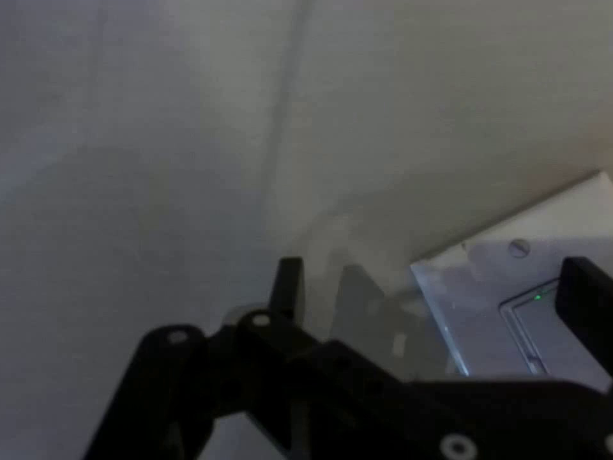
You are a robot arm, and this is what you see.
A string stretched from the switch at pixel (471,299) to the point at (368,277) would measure 1.8in.
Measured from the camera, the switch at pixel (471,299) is 6.7in away.
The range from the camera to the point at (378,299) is 7.7in.
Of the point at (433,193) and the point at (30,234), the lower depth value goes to the point at (433,193).
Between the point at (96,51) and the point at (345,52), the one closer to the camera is the point at (345,52).
